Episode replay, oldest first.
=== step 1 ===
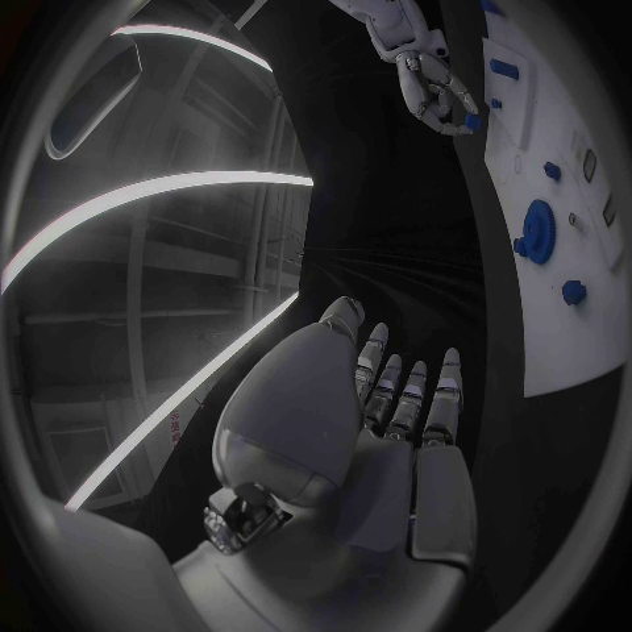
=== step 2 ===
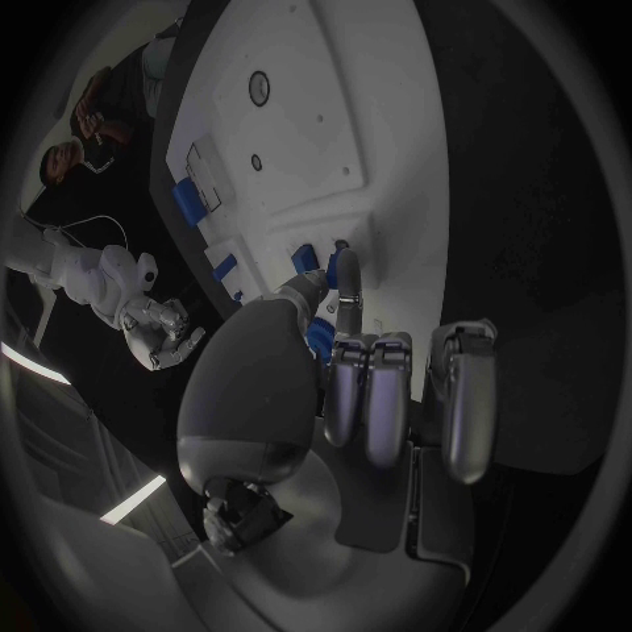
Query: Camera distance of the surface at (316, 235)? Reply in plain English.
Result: That's 0.17 m.
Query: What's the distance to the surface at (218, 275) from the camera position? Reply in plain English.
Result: Its depth is about 0.26 m.
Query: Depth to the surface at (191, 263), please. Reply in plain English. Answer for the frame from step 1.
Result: Depth: 1.73 m.
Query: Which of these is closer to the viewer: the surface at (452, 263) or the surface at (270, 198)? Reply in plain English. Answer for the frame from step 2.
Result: The surface at (452, 263), by the look of it.
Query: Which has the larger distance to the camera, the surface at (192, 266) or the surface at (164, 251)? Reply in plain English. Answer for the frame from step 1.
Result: The surface at (192, 266) is further.
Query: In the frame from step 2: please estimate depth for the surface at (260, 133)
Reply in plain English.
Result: It's 0.13 m away.
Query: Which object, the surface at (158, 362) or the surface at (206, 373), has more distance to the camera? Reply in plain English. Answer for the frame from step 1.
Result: The surface at (158, 362) is further.
